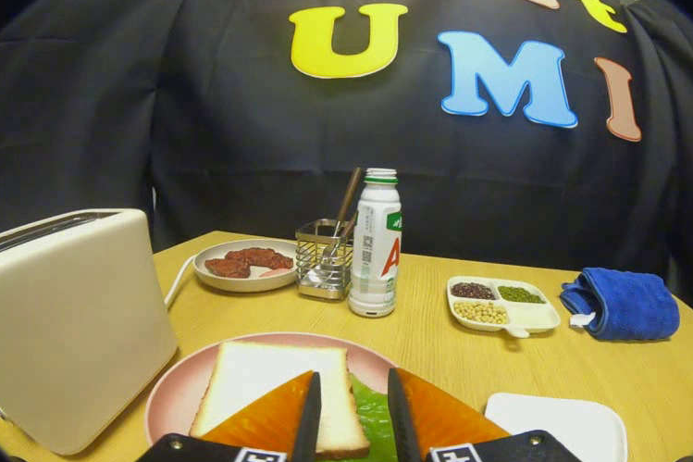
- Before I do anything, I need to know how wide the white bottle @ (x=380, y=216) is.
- Something like 5.5cm.
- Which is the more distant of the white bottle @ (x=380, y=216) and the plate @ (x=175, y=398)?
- Farther: the white bottle
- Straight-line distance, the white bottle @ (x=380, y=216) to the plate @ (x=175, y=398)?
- I'd say 29.2cm.
